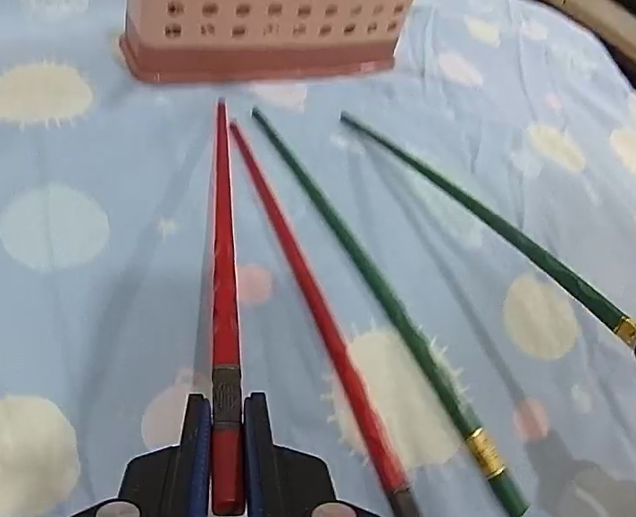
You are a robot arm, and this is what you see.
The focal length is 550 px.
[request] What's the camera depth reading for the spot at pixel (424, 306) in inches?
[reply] 9.6
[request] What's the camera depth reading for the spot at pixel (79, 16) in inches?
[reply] 12.7
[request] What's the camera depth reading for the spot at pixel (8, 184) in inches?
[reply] 8.7
